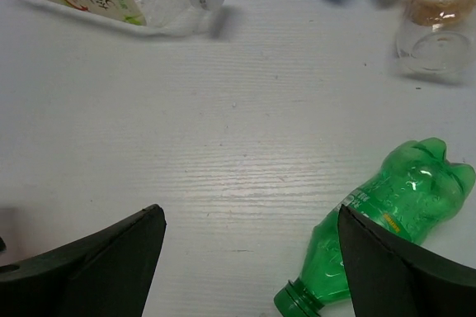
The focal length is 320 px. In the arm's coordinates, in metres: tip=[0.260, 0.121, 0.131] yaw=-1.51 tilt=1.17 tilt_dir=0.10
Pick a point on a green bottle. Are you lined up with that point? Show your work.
Green bottle: pixel (418, 190)
Going straight down, the gripper lands at: (269, 239)
Error right in the image ≈ 0.105 m
Error up in the image ≈ 0.029 m
Image right, in the arm's axes = (cos(yaw), sin(yaw)) = (cos(-1.51), sin(-1.51)) = (0.061, -0.998)
Image up, in the arm's axes = (-sin(yaw), cos(yaw)) = (0.998, 0.061)
Move = error right · image right + error up · image up = 0.105 · (0.061, -0.998) + 0.029 · (0.998, 0.061) = (0.035, -0.103) m
Goal = tip + move = (0.260, 0.121) + (0.035, -0.103) = (0.295, 0.018) m
Length of the move = √(0.035² + (-0.103)²) = 0.109 m
Lined up (within 0.02 m)? 0.109 ≥ 0.02, so no
